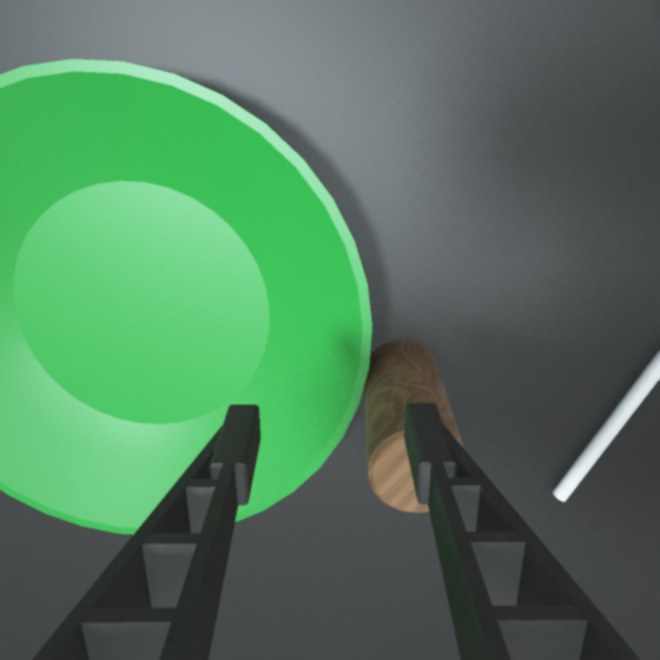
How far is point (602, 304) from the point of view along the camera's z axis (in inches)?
8.31

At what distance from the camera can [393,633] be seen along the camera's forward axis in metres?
0.270

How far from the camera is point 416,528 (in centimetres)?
24.9

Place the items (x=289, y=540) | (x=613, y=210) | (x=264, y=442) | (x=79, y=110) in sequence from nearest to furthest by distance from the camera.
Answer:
1. (x=79, y=110)
2. (x=613, y=210)
3. (x=264, y=442)
4. (x=289, y=540)

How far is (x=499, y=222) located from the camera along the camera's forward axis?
0.662 ft

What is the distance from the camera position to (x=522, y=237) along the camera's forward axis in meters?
0.203

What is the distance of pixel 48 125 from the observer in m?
0.180

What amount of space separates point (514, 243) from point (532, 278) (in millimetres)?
14

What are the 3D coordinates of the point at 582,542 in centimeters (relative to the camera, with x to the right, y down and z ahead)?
(10.5, 8.8, 24.9)

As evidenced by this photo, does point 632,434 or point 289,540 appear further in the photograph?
point 289,540

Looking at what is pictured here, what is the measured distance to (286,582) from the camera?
0.262 meters

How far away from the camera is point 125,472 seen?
228 millimetres

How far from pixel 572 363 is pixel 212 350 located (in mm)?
131

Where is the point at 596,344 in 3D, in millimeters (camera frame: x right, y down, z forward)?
(96, 5, 217)

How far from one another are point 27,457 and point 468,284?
0.565 ft

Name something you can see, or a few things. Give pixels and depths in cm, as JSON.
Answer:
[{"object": "cylinder", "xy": [385, 402], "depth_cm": 17.8}, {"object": "plate", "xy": [163, 292], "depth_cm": 21.1}]

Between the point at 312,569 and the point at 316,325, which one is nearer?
the point at 316,325

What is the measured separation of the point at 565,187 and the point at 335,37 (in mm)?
88
